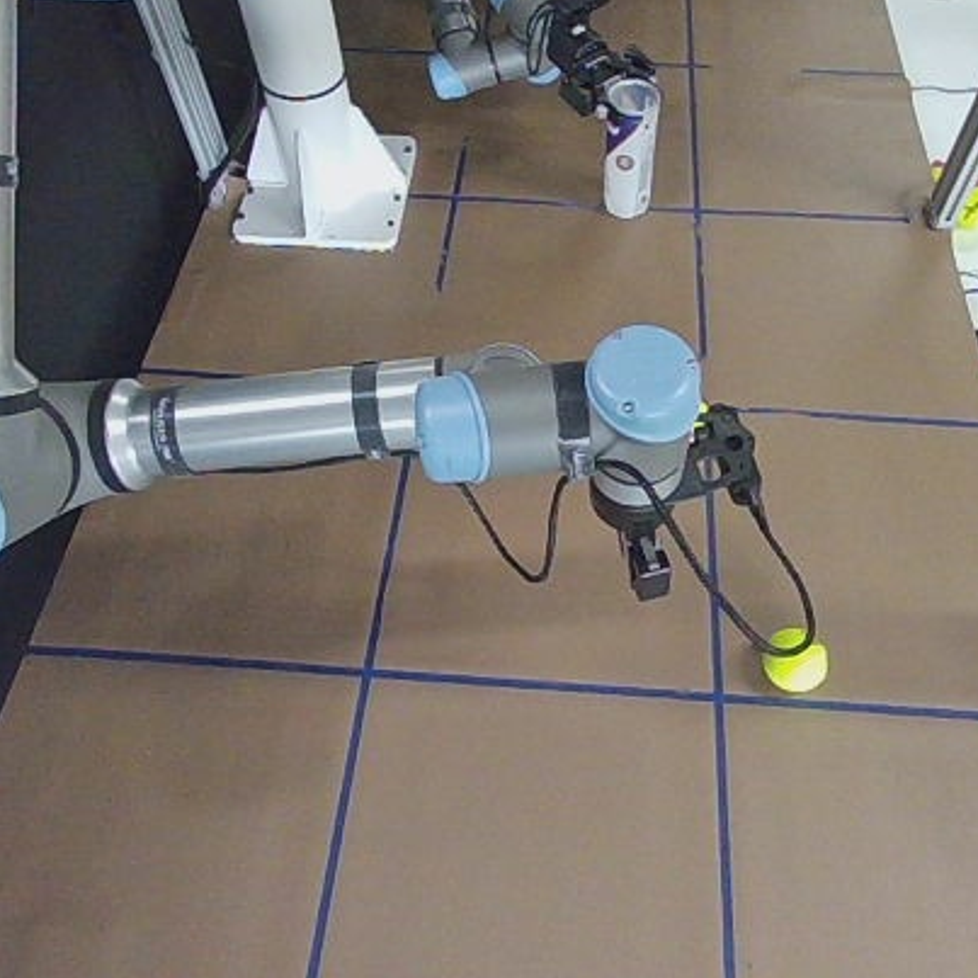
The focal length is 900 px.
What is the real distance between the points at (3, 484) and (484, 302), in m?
0.83
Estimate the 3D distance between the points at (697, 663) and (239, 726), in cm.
51.7
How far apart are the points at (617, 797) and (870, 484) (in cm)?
52.0
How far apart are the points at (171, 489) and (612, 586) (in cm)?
58.2
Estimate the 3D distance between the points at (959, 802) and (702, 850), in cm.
27.8
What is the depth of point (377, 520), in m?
1.13
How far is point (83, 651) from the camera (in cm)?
103.4
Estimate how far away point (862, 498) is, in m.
1.15
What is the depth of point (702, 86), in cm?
165.8
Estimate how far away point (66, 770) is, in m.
0.96
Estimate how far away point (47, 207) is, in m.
1.15
